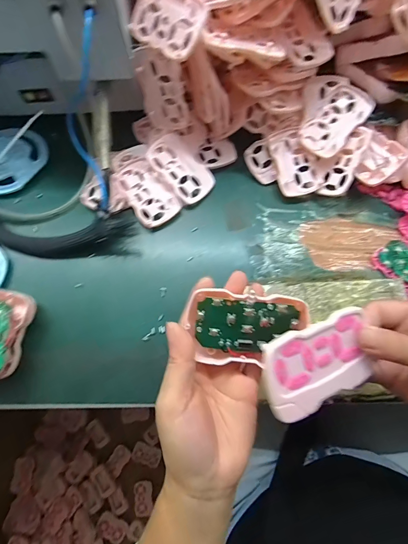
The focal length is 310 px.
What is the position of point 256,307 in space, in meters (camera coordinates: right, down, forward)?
(0.038, 0.026, 0.220)

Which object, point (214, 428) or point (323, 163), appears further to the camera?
point (323, 163)

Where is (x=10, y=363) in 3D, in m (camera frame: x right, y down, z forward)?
(-0.198, 0.094, 0.314)

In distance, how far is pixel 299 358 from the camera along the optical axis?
0.193 m

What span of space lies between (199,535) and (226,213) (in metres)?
0.321

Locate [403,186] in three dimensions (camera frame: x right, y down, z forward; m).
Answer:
(0.263, -0.112, 0.403)

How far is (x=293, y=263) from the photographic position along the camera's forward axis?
0.378m

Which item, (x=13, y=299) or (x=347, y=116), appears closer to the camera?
(x=13, y=299)

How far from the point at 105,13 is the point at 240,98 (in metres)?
0.171

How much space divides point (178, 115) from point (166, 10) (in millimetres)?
99

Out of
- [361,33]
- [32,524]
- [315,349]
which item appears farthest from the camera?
[32,524]

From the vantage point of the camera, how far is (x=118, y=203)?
37.7 centimetres

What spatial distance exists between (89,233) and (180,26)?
0.234m

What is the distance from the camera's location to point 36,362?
34.8 centimetres

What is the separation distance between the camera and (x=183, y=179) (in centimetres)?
39.2

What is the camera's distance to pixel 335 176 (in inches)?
15.33

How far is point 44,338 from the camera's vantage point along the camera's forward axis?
13.81 inches

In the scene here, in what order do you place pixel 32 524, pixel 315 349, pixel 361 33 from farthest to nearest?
pixel 32 524 → pixel 361 33 → pixel 315 349

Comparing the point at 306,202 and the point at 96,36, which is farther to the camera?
the point at 306,202

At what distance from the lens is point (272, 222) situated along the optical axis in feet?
1.300

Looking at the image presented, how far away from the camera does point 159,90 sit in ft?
1.174

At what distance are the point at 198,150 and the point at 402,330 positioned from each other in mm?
316

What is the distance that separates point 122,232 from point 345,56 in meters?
0.352
